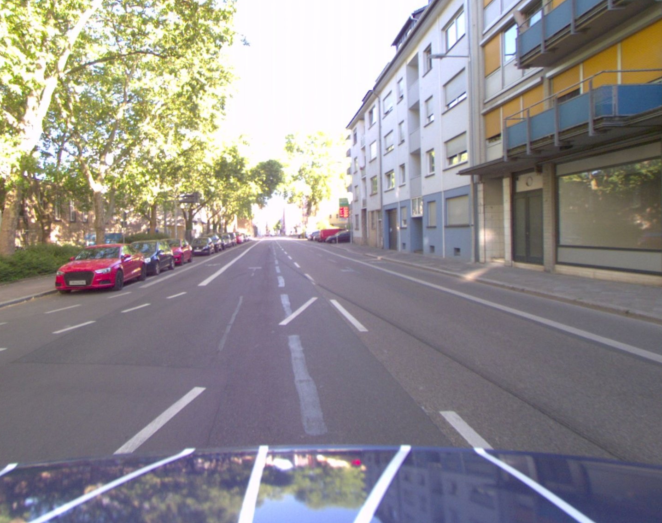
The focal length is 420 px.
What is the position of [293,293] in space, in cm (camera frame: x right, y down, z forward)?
(-114, 85, 1153)

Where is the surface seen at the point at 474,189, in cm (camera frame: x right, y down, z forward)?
(562, -301, 1821)

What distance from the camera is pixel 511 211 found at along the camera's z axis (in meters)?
16.3

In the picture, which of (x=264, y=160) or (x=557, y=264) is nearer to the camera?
(x=557, y=264)

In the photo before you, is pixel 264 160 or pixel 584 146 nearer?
pixel 584 146

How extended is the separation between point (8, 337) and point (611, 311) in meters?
11.4

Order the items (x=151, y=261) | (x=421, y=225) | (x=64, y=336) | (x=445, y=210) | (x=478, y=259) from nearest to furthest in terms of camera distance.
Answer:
1. (x=64, y=336)
2. (x=151, y=261)
3. (x=478, y=259)
4. (x=445, y=210)
5. (x=421, y=225)

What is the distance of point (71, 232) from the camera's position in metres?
45.9

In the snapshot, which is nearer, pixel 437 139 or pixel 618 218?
pixel 618 218

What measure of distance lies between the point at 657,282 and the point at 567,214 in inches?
146

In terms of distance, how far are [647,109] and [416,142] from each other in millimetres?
16181

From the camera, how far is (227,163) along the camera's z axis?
31017 millimetres

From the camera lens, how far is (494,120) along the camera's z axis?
56.3ft

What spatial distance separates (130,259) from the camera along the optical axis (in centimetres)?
1252

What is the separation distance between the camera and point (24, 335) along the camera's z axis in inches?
271

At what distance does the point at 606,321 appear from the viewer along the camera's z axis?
28.8 feet

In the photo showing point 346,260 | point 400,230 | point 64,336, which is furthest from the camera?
point 400,230

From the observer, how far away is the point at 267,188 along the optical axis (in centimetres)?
6065

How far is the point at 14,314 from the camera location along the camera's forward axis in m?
8.87

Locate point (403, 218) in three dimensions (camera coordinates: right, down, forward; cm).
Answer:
(453, -293, 2898)

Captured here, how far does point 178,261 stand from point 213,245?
11805mm

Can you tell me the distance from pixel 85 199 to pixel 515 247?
43.8 m

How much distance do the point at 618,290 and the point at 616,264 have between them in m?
0.99
